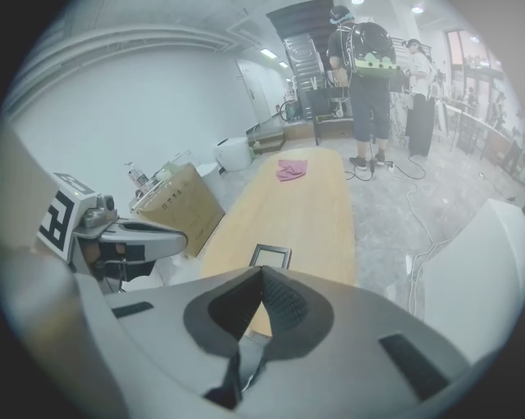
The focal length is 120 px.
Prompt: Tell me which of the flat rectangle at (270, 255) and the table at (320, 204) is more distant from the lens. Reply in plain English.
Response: The table, it's more distant.

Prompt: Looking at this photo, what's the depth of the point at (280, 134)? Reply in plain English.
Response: Approximately 224.3 centimetres.

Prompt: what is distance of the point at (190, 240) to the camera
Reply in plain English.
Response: The depth is 96.5 centimetres.

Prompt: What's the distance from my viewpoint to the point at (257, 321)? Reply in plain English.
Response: Looks like 23.9 centimetres.

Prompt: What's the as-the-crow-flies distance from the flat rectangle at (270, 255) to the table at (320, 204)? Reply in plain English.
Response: 25.2 centimetres or so.

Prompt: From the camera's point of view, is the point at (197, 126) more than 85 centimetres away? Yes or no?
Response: yes

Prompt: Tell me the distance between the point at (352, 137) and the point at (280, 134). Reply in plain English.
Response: That's roughly 133.8 centimetres.

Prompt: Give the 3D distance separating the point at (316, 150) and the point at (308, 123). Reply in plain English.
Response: Estimated: 187.2 centimetres.

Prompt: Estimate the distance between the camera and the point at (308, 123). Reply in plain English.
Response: Maybe 200.6 centimetres.

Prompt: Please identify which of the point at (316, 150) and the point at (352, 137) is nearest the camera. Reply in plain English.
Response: The point at (316, 150) is closest.

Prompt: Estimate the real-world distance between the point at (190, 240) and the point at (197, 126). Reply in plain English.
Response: Somewhere around 180.2 centimetres.

